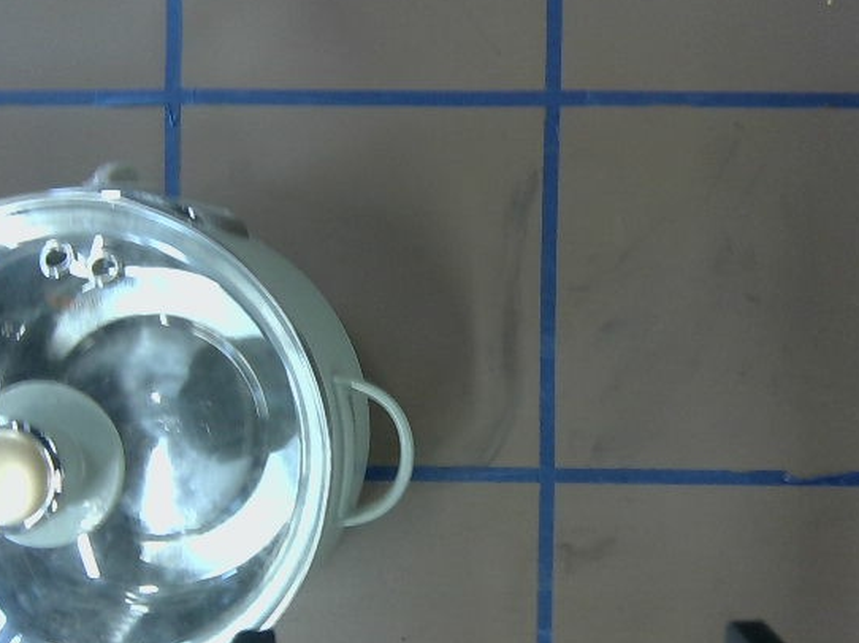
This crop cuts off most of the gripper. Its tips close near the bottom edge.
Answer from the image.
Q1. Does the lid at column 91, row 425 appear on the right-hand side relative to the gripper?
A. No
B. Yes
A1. A

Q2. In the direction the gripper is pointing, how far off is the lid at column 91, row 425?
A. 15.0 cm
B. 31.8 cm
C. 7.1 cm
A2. A

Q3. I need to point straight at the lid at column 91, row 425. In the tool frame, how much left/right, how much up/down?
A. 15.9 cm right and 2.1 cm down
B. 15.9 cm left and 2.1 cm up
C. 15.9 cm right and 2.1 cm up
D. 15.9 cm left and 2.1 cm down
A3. B

